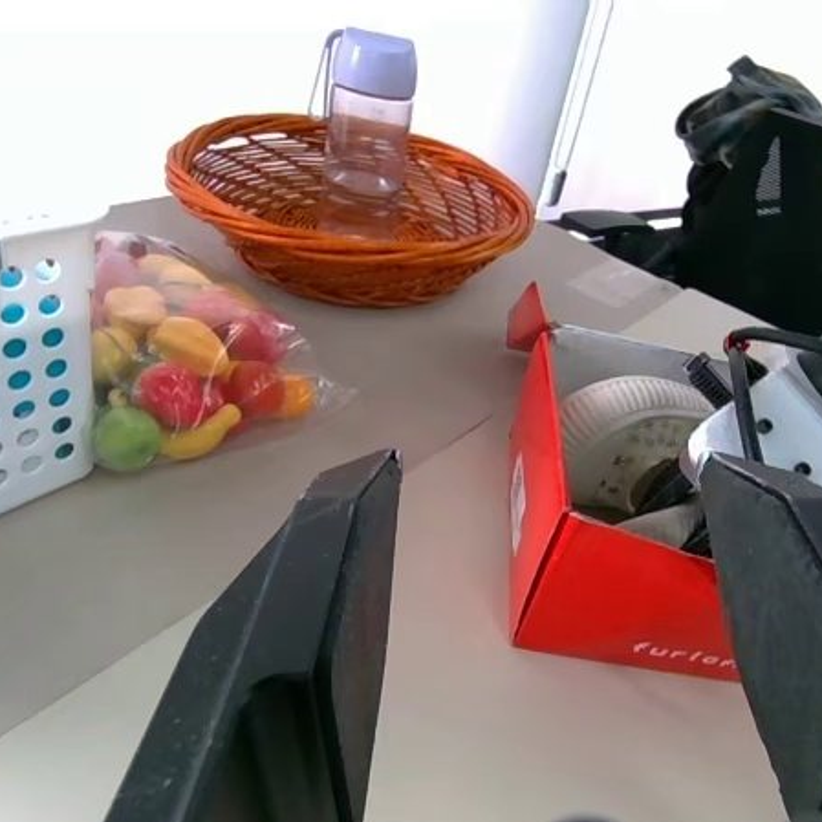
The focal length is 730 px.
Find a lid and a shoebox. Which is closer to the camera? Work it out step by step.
Lid: pixel (372, 63), depth ≈ 45.2 cm
Shoebox: pixel (599, 594), depth ≈ 27.6 cm
Compare the depths: 27.6 < 45.2
Answer: shoebox
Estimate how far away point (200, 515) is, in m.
0.325
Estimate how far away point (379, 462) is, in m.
0.094
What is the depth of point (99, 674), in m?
0.256
